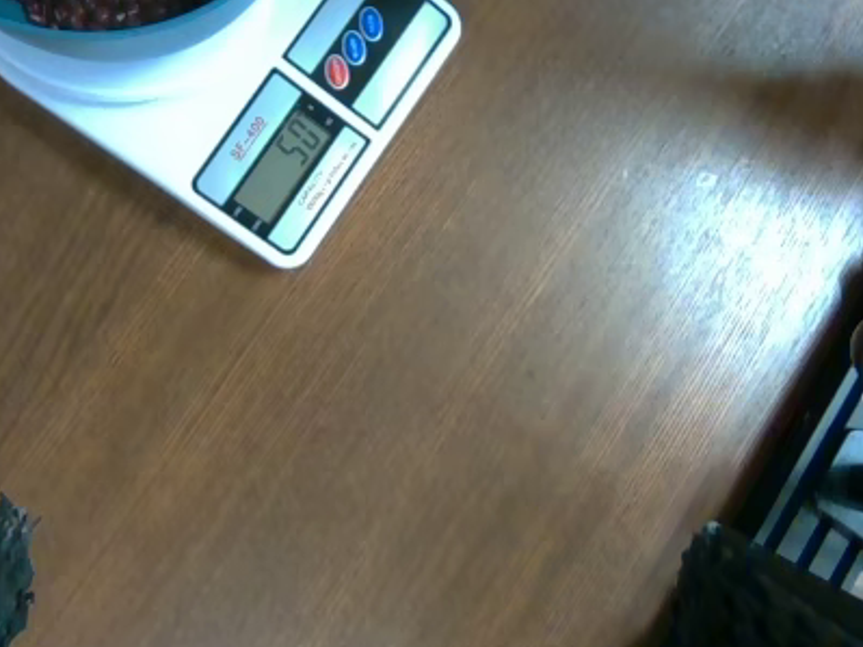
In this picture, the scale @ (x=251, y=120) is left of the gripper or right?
Left.
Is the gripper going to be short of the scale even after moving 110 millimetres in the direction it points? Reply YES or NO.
YES.
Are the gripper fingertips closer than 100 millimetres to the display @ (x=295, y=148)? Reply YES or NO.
NO.
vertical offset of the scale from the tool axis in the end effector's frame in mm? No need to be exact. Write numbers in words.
Up: nine millimetres.
